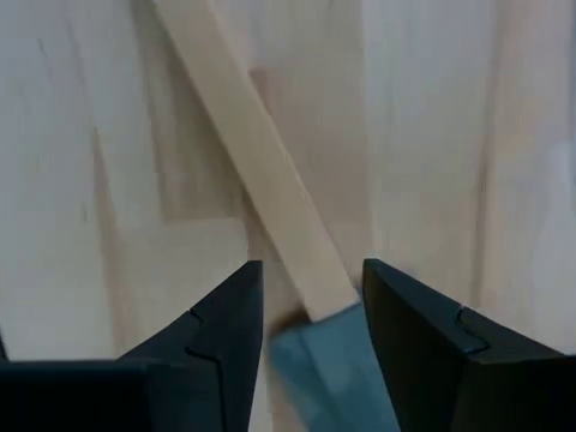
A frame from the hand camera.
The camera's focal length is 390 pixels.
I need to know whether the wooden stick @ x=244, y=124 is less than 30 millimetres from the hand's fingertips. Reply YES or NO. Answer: NO
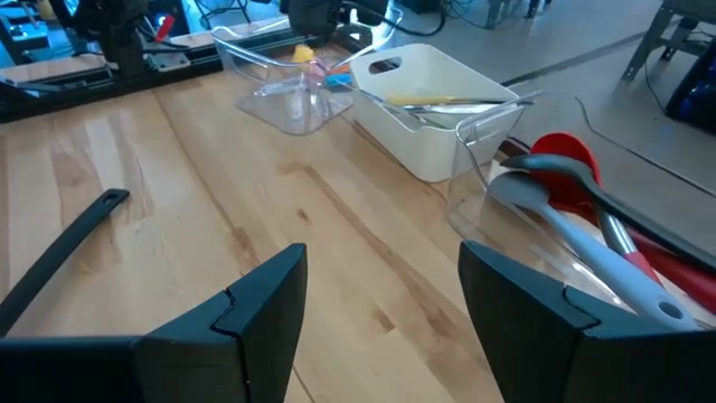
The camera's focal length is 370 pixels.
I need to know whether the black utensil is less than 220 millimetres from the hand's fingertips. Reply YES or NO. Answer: NO
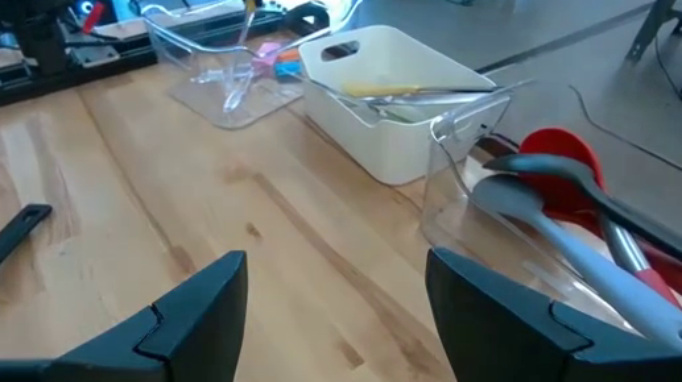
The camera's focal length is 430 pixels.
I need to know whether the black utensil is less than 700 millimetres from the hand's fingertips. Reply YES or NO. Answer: YES
